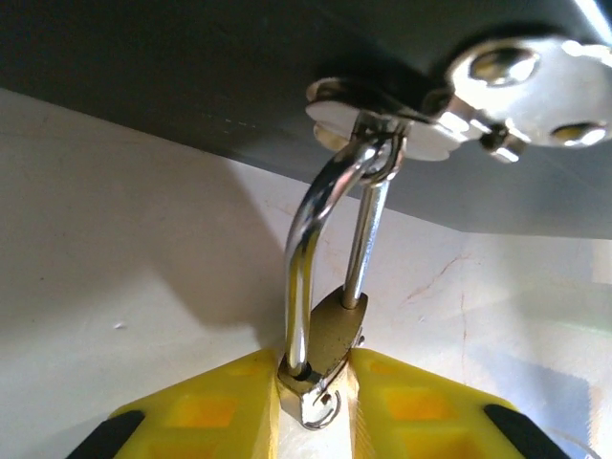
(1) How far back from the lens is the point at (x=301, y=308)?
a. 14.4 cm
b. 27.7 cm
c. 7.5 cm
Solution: c
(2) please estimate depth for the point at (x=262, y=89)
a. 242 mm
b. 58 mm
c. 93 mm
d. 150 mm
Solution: b
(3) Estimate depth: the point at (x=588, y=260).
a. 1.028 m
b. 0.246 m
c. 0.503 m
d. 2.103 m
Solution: b
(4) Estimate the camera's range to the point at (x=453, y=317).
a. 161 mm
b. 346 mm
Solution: a
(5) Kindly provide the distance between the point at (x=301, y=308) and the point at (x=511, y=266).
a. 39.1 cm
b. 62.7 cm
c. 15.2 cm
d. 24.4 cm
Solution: c
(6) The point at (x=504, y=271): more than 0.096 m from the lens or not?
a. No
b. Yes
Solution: b
